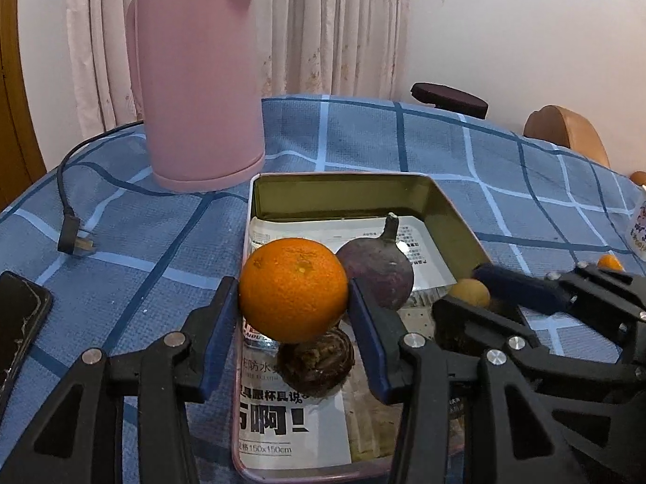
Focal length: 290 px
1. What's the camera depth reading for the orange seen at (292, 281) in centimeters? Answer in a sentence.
The estimated depth of the orange seen at (292, 281) from the camera is 10.5 cm.
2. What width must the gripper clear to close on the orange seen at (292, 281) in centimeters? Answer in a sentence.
The physical width of the orange seen at (292, 281) comes out to 4.4 cm.
